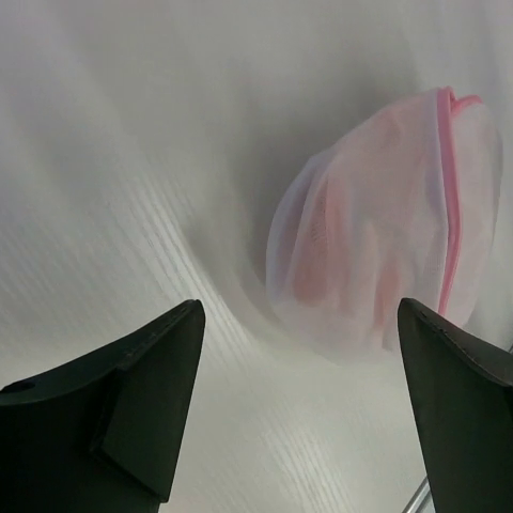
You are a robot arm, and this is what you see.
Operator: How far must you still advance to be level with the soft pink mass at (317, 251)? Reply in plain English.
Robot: About 7.2 centimeters, forward only.
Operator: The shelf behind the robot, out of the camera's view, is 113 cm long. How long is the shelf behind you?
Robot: The shelf behind me is 113 cm long.
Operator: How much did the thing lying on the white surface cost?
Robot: I can't tell its price from a photo.
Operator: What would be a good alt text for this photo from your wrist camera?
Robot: A sheer, pale bag with bright trim rests on a white surface beyond two dark gripper fingers.
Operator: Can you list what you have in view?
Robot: Mesh-like bag, white surface, two dark gripper fingers
